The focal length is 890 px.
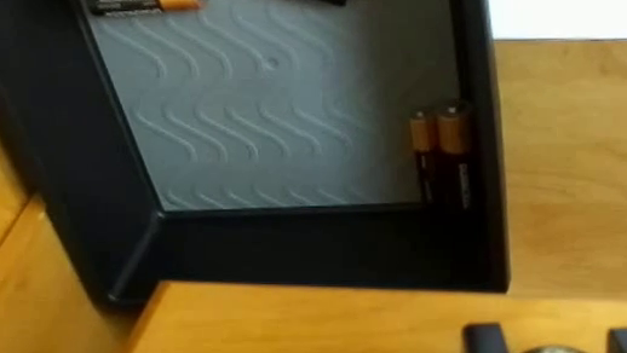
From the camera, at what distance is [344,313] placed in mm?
205

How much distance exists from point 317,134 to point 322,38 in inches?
1.71

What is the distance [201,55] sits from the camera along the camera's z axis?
34.4 centimetres

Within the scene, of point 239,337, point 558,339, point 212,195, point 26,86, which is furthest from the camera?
point 212,195

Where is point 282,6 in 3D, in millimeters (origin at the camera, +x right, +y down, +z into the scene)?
(-10, -59, 323)

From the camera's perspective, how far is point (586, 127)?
344 millimetres

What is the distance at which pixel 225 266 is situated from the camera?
1.212 ft

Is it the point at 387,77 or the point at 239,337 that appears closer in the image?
the point at 239,337

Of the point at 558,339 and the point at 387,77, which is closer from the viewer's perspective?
the point at 558,339

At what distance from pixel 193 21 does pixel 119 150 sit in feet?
0.22

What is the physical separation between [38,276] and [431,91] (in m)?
0.16

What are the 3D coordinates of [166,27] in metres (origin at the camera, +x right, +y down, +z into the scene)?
(-0.053, -0.054, 0.341)

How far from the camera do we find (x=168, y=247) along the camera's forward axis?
1.260 ft

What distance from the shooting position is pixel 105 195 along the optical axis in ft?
1.21

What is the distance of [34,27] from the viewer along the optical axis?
12.93 inches

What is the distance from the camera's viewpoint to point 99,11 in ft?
1.10

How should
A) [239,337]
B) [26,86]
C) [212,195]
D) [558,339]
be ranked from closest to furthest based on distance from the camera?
[558,339] < [239,337] < [26,86] < [212,195]

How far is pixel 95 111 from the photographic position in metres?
0.36

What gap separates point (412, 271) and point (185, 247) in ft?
0.33

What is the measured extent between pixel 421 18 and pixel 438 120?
1.50 inches

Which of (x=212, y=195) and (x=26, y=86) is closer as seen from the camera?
(x=26, y=86)

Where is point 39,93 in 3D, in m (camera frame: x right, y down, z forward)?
(-0.097, -0.029, 0.334)

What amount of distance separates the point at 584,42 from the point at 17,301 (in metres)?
0.23
